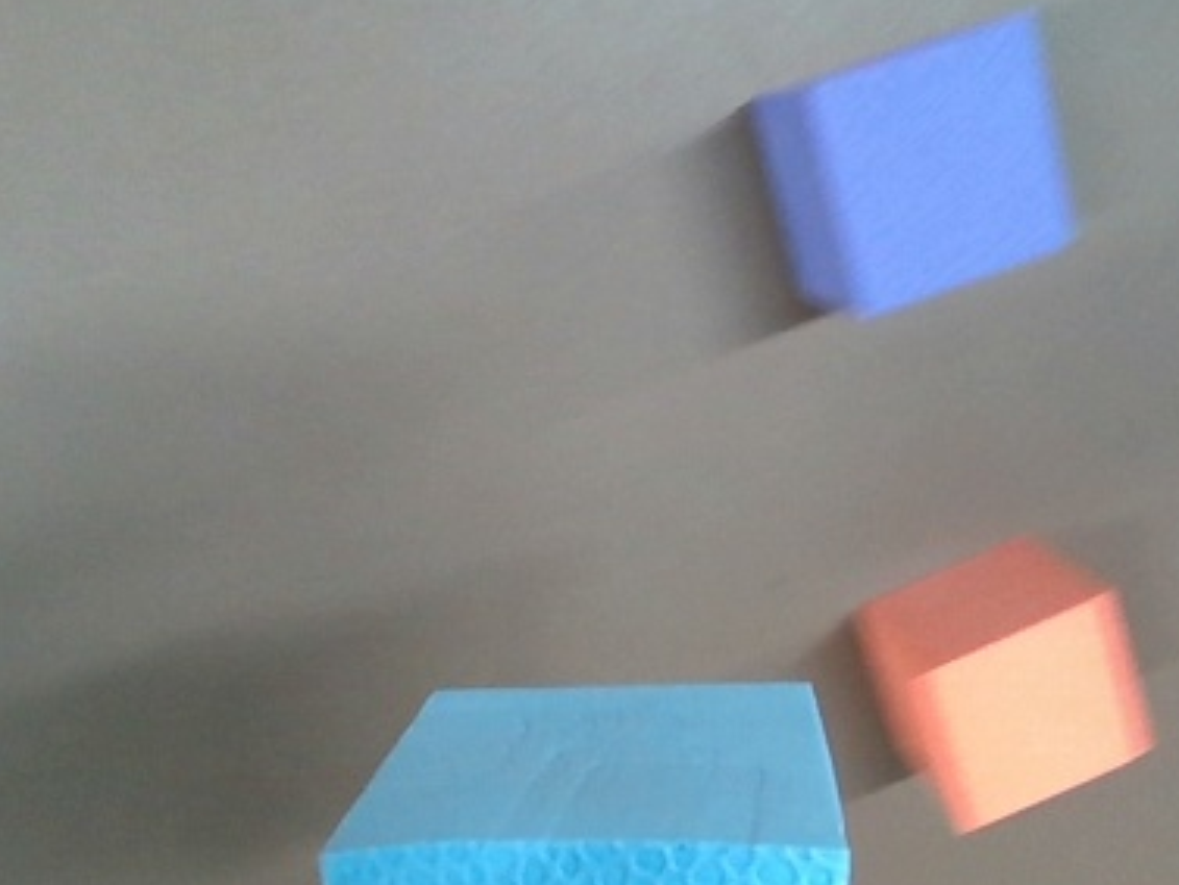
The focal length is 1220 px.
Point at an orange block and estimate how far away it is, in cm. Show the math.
Location: (999, 661)
Edge pixels: (960, 563), (1059, 793)
Apparent span = √((1059 − 960)² + (793 − 563)²) = 250 px
True span ≈ 8.2 cm
Depth = focal length × true span / apparent span = 1220 × 8.2 / 250 = 40.0 cm
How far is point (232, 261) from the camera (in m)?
0.33
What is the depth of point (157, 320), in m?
0.34
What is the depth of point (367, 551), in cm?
37.1
